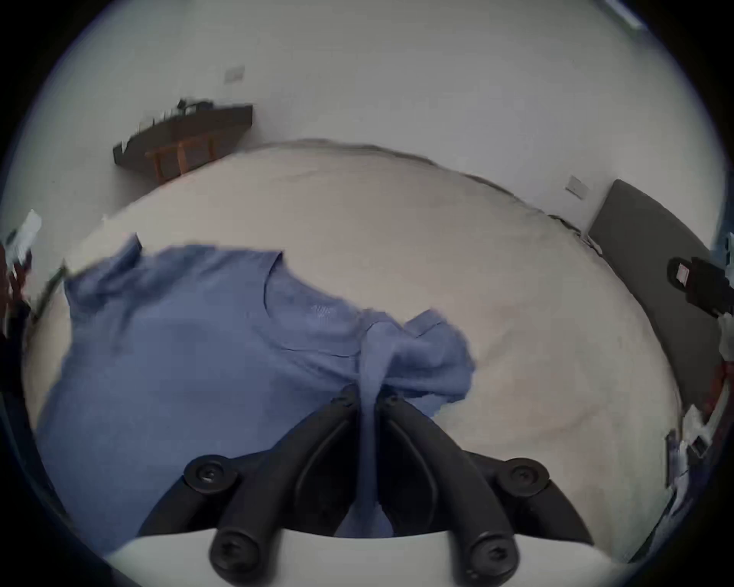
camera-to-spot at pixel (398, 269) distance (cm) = 24.9
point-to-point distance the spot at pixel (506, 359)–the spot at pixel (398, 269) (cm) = 15.5
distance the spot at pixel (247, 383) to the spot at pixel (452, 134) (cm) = 124.2
